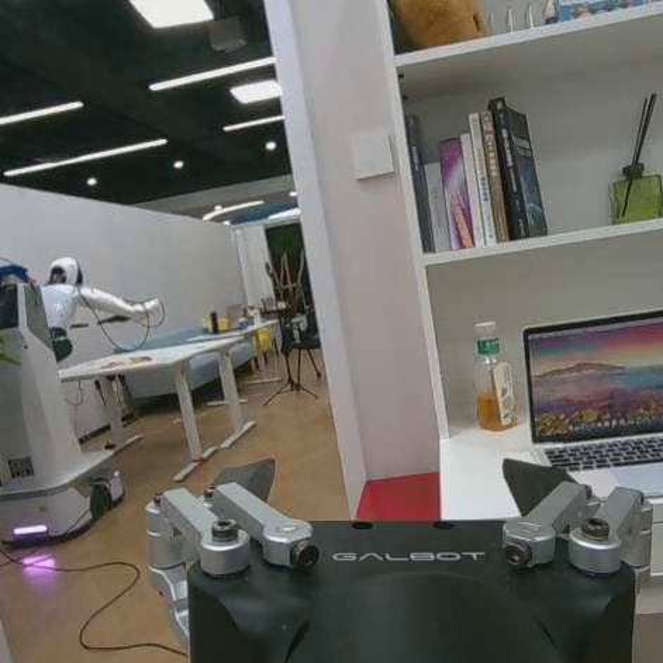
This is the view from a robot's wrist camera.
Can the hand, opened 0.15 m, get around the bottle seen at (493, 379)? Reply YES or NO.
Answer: YES.
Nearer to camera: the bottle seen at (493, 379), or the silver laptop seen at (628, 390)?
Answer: Pretty sure it's the silver laptop.
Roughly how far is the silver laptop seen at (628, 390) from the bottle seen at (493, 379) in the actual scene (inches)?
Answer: Around 9.4 in.
